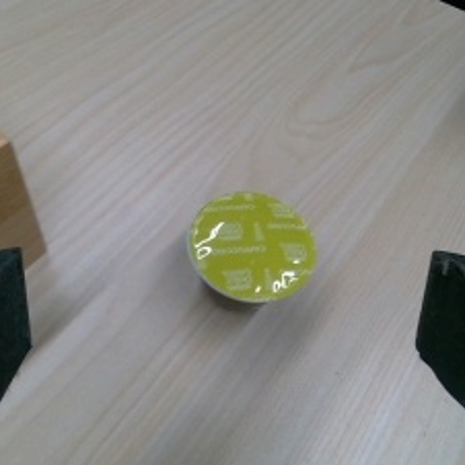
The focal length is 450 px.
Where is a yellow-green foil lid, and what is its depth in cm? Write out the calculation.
Location: (252, 247)
Edge pixels: (188, 247), (315, 247)
Size in the image = 315 − 188 = 127 px
Physical size ≈ 5.4 cm
Depth = focal length × physical size / size in the image = 450 × 5.4 / 127 = 19.1 cm
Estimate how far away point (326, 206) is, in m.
0.247
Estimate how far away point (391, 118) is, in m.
0.292
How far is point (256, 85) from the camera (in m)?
0.298
